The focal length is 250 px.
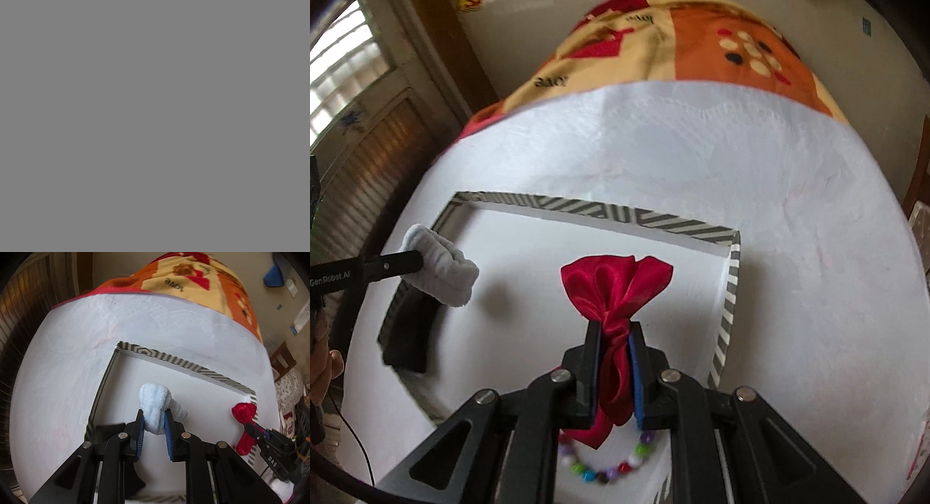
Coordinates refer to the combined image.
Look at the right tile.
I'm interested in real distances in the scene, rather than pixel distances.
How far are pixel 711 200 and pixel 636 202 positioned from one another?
7.0cm

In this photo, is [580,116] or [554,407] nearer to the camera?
[554,407]

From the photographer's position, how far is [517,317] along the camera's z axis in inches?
7.70

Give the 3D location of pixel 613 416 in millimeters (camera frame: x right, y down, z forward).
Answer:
(-3, 76, 96)

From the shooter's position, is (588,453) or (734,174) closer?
(588,453)

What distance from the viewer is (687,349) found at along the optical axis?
159mm

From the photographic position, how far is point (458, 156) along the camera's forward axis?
1.056ft

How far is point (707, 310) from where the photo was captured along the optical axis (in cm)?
17.1

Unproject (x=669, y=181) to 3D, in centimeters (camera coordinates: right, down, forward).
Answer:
(4.8, -6.7, 22.5)

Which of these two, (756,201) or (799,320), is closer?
(799,320)

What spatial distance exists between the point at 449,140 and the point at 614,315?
2.337 ft

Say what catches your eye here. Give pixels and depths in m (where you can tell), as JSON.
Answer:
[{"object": "red satin bow", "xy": [618, 284], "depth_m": 0.126}, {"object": "scrunchie", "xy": [441, 268], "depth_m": 0.164}, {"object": "orange patterned blanket", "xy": [694, 47]}, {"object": "coloured bead bracelet", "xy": [625, 467]}, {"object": "white tablecloth", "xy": [802, 216], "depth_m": 0.190}, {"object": "tray", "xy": [606, 216], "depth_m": 0.208}]

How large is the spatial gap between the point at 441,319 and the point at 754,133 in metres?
0.390

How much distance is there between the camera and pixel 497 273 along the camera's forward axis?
22.5cm

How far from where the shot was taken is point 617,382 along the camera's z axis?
9.9 cm

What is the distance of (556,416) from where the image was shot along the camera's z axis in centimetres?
6.0

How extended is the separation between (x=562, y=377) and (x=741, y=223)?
0.646 ft

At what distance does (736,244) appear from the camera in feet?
0.521
